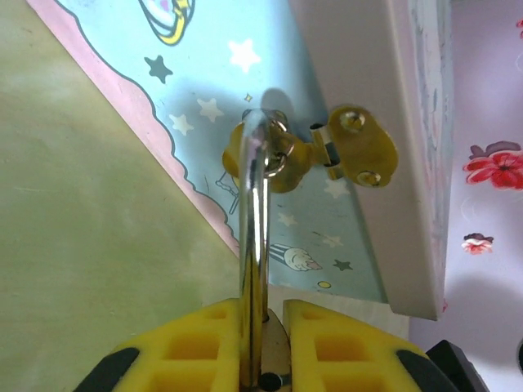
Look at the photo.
Prompt: How far does the padlock at 254,246 sit from the gripper fingertips?
Response: about 40 millimeters

